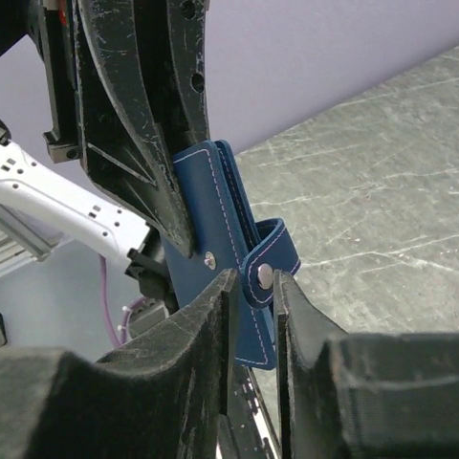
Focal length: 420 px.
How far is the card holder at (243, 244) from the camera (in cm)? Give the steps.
Physical size ≈ 10.4 cm
Edge pixels: (187, 150), (274, 367)
Size in pixels = √((274 - 187)² + (367 - 150)²) = 234 px
Depth = focal length · physical size / size in pixels = 420 · 10.4 / 234 = 18.7 cm
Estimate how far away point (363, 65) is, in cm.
81.4
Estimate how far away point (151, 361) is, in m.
0.069
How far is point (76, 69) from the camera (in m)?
0.190
